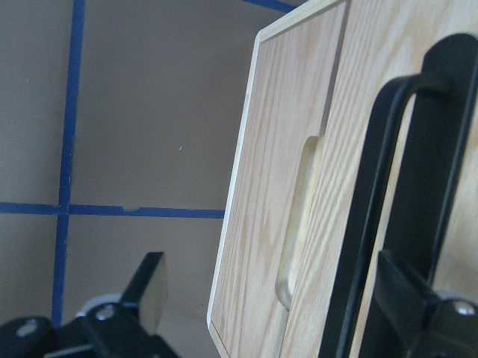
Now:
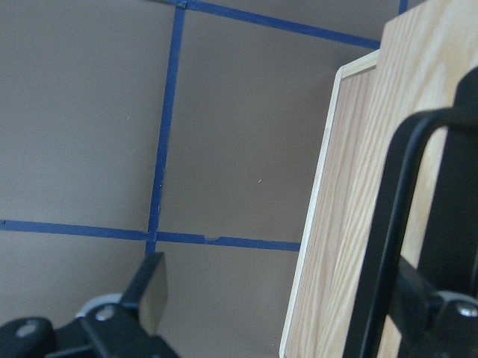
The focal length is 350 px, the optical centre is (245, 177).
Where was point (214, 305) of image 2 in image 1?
hidden
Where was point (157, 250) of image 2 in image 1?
[71, 224]
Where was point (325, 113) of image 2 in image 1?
[245, 79]
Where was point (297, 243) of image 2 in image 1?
[221, 210]
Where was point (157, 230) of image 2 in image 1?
[70, 203]
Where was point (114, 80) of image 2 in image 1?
[7, 36]
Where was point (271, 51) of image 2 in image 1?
[187, 11]
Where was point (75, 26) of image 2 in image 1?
out of view
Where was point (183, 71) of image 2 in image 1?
[89, 29]
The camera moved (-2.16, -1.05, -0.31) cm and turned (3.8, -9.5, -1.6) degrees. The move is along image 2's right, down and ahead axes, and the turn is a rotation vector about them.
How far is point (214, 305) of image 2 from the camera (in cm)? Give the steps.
In image 1: hidden, so can't triangulate
Depth ~ 38.2 cm
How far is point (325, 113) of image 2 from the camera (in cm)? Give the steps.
In image 1: (245, 79)
Lens distortion: small
Without the rotation = (245, 79) rotated by (-3.8, 9.5, 1.6) degrees = (306, 103)
Parallax in x = 306 - 325 = -19 px
Pixels from centre = 306 - 245 = 61 px
Depth = (focal length * move right - pixels from centre * move ahead) / parallax = (350 * (-2.16) - 61 * (-0.31)) / (-19) = (-756 - (-18.91)) / (-19) = -737.09 / (-19) = 38.8 cm
